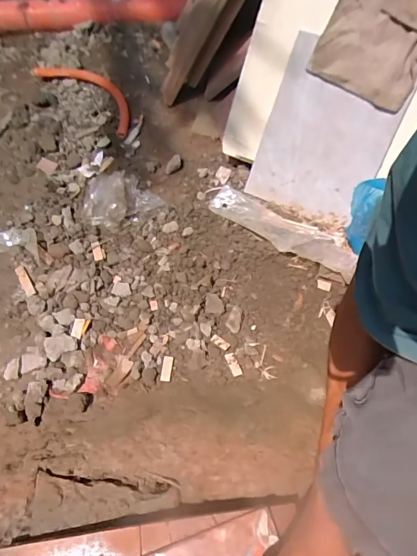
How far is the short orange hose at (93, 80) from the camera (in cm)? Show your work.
Edges: (34, 68), (127, 134)
Physical size ≈ 28.7 cm
Size in the image = sqrt((127 - 34)^2 + (134 - 68)^2) = 114 px
Focal length ≈ 380 px
Depth = focal length * physical size / size in the image = 380 * 28.7 / 114 = 95.7 cm
